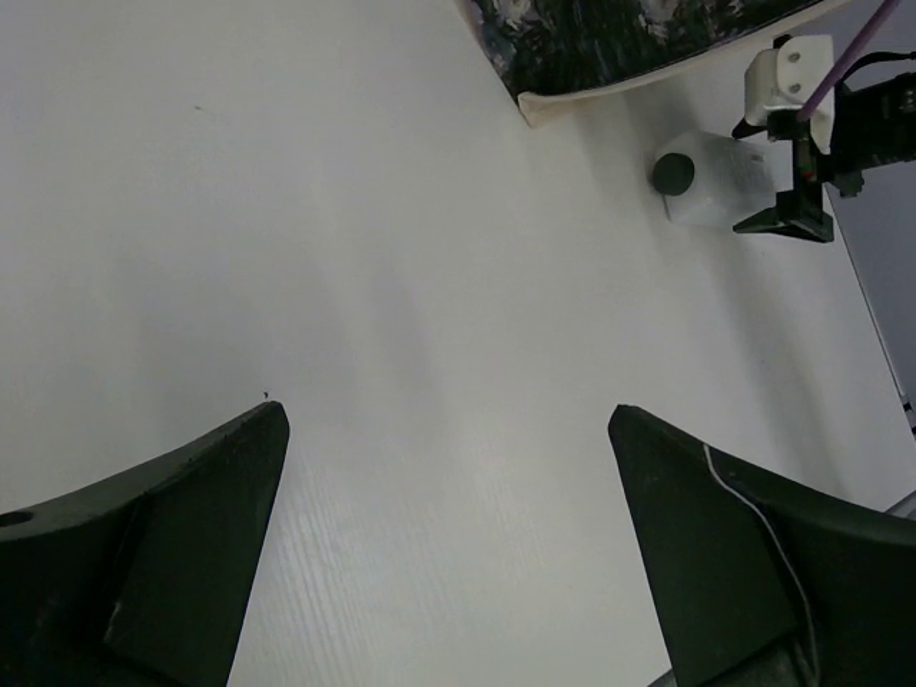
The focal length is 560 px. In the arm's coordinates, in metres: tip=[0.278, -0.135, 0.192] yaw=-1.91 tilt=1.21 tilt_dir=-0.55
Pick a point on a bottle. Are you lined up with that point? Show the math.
Bottle: pixel (709, 193)
Spot straight below the gripper: (295, 468)
Error right in the image ≈ 0.321 m
Error up in the image ≈ 0.245 m
Image right, in the arm's axes = (cos(yaw), sin(yaw)) = (cos(-1.91), sin(-1.91)) = (-0.333, -0.943)
Image up, in the arm's axes = (-sin(yaw), cos(yaw)) = (0.943, -0.333)
Move = error right × image right + error up × image up = 0.321 × (-0.333, -0.943) + 0.245 × (0.943, -0.333) = (0.124, -0.384) m
New position = tip + move = (0.278, -0.135) + (0.124, -0.384) = (0.402, -0.519) m
Distance to move = √(0.124² + (-0.384)²) = 0.404 m
Lined up (within 0.02 m)? 0.404 ≥ 0.02, so no
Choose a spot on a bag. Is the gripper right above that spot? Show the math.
Bag: pixel (616, 43)
Spot straight below the gripper: (295, 468)
Error right in the image ≈ 0.161 m
Error up in the image ≈ 0.277 m
Image right, in the arm's axes = (cos(yaw), sin(yaw)) = (cos(-1.91), sin(-1.91)) = (-0.333, -0.943)
Image up, in the arm's axes = (-sin(yaw), cos(yaw)) = (0.943, -0.333)
Move = error right × image right + error up × image up = 0.161 × (-0.333, -0.943) + 0.277 × (0.943, -0.333) = (0.208, -0.244) m
New position = tip + move = (0.278, -0.135) + (0.208, -0.244) = (0.486, -0.379) m
Distance to move = √(0.208² + (-0.244)²) = 0.321 m
Lined up (within 0.02 m)? 0.321 ≥ 0.02, so no
